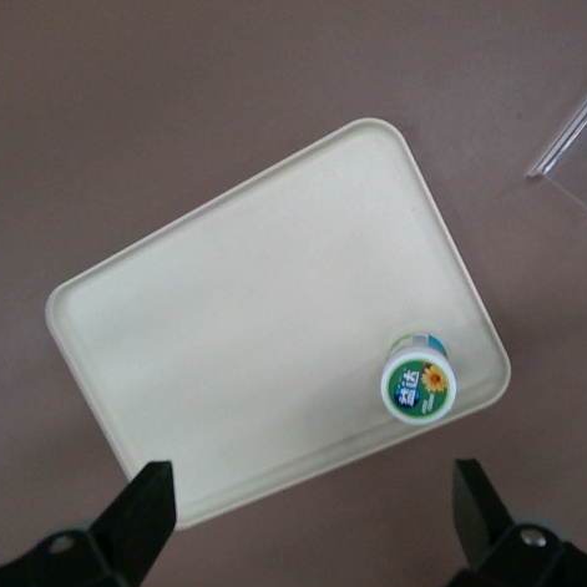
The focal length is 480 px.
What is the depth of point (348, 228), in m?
0.40
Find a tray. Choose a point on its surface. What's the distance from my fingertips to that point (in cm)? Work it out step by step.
Where the fingertips would meet: pixel (318, 464), depth ≈ 15.5 cm
Tray: pixel (257, 324), depth ≈ 42.7 cm
Forward = object depth − fingertip depth = 42.7 − 15.5 = 27.2 cm
Right of the fingertips ≈ -7.1 cm
Down from the fingertips ≈ -3.1 cm
Total distance = √(forward² + right² + down²) = √(27.2² + (-7.1)² + (-3.1)²) = 28.3 cm
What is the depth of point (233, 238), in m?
0.42
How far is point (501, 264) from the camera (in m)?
0.39
